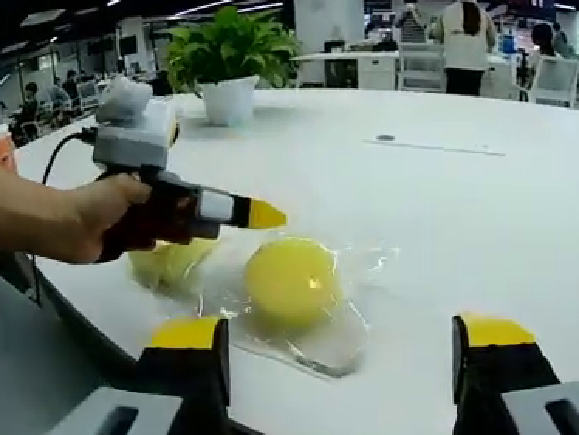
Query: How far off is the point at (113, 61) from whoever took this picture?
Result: approx. 551.5 centimetres
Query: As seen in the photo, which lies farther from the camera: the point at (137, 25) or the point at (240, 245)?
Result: the point at (137, 25)
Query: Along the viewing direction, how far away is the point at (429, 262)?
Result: approx. 30.9 centimetres
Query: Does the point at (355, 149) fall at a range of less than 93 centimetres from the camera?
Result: yes
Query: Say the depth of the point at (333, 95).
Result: approx. 109.9 centimetres
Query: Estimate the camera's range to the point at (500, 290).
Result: approx. 25.4 centimetres
